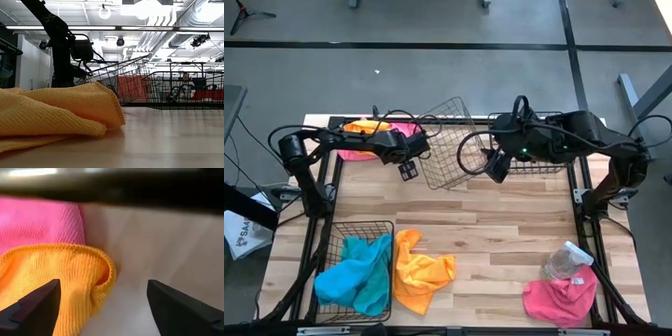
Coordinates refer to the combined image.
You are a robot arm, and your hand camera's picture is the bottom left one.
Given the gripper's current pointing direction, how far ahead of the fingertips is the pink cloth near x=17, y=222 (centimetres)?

4.9

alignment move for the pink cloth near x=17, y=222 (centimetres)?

6.9 to the left / 3.3 up

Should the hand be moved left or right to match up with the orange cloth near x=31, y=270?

left

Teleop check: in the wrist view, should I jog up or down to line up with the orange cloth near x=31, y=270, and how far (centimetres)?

0.1 up

